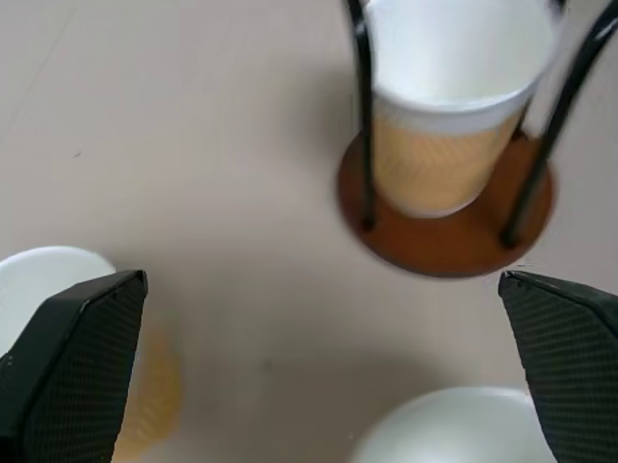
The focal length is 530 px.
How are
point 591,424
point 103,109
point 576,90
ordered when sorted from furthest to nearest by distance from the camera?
point 103,109 > point 576,90 > point 591,424

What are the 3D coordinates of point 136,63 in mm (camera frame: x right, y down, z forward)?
(-118, -115, 358)

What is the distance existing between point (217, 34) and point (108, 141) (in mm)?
106

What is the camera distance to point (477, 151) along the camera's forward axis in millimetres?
220

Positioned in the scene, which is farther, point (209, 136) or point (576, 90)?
point (209, 136)

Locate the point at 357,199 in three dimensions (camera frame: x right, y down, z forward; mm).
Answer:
(25, -16, 278)

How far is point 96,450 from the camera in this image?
7.5 centimetres

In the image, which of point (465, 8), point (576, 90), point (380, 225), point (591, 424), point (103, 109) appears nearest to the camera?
point (591, 424)

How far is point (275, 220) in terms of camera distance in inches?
11.25

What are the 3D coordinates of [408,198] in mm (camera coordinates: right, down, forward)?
(46, -15, 255)

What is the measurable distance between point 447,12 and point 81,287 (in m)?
0.191

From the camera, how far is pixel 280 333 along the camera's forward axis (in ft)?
0.838

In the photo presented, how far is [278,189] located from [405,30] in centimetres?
11.0

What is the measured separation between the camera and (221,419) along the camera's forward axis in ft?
0.779

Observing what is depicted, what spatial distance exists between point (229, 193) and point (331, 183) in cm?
5.7

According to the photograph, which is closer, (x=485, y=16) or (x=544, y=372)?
(x=544, y=372)

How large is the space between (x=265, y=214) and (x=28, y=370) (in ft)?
0.747

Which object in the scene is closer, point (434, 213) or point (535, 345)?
point (535, 345)

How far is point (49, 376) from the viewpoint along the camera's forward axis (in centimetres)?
6.2

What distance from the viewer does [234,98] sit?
1.083 ft

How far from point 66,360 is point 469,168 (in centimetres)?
19.5

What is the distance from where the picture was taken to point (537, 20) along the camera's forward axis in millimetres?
212

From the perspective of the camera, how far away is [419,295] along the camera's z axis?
0.257 meters
